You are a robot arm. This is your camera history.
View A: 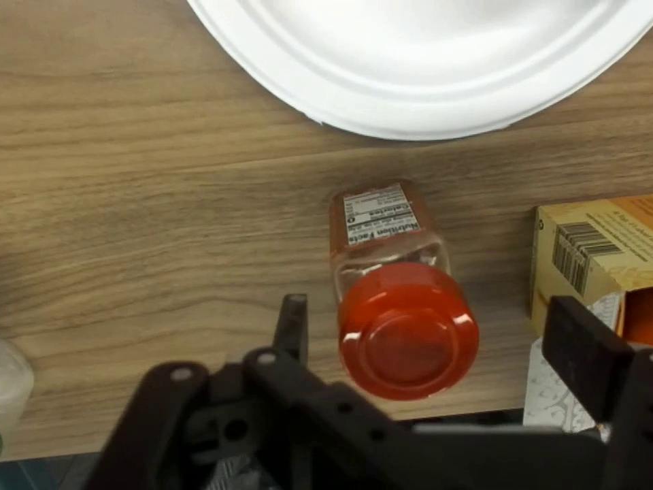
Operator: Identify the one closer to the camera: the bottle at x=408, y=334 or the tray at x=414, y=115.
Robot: bottle
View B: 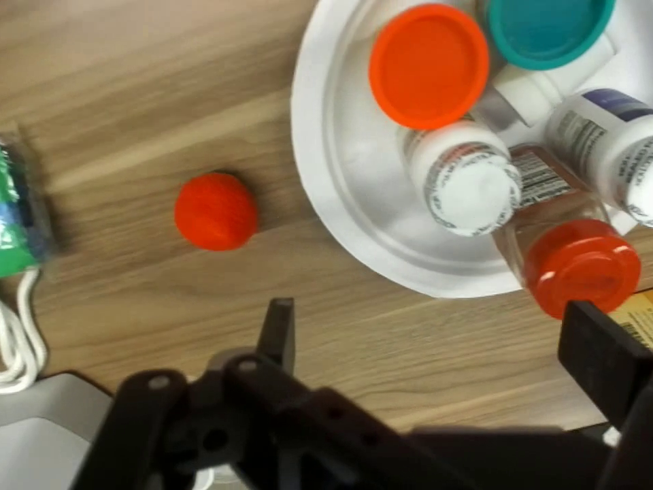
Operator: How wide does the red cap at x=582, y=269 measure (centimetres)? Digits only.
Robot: 4.2
